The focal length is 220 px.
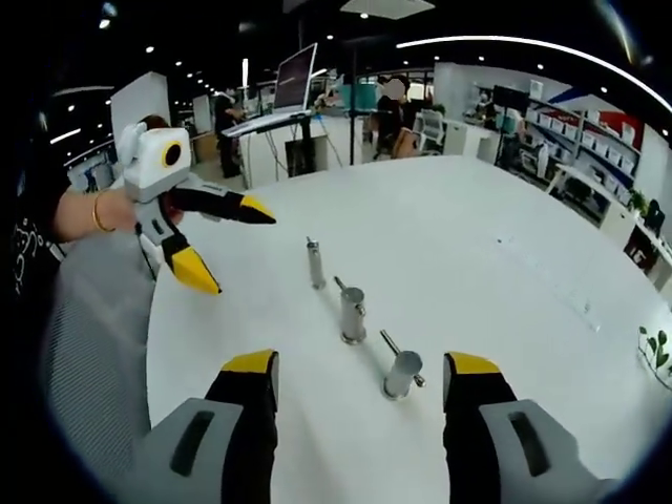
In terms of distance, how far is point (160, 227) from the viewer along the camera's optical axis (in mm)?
146

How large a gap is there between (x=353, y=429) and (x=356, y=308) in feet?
0.353

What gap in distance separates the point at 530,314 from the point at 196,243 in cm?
56.1

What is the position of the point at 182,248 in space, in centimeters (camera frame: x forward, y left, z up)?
(14.5, 13.8, 0.7)

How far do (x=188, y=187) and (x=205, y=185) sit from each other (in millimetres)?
22

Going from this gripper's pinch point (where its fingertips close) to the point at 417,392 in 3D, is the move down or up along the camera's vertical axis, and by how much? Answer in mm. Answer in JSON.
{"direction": "down", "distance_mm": 61}

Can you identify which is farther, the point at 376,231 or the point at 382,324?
the point at 376,231

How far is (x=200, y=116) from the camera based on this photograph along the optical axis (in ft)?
10.605

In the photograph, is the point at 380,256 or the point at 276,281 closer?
the point at 276,281

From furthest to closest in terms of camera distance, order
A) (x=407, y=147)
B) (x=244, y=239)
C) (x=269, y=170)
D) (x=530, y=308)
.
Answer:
(x=407, y=147), (x=269, y=170), (x=244, y=239), (x=530, y=308)

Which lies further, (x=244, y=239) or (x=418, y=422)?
(x=244, y=239)

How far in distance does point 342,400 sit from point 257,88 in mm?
5162

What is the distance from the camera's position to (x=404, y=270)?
0.292 m

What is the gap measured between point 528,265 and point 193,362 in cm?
50.3

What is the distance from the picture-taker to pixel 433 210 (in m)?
0.424

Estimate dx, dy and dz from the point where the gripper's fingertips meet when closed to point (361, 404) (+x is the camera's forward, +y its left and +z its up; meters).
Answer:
(0.037, -0.006, -0.067)

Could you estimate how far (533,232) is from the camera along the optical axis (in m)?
0.372

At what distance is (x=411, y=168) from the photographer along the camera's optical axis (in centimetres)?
63.7

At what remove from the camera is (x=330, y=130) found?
191.7cm

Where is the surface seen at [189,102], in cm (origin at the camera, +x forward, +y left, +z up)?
(299.0, 351.5, 336.7)

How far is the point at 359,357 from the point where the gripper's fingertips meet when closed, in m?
0.083

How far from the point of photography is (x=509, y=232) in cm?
36.7

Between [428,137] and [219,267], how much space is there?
3811 millimetres

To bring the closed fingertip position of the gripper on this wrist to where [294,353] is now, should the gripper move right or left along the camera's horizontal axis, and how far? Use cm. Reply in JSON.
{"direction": "left", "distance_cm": 6.0}

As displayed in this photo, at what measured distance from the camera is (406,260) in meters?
0.307

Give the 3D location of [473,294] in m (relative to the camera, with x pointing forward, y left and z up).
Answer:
(0.255, -0.159, -0.050)

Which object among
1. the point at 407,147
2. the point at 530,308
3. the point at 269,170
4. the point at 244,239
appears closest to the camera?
the point at 530,308
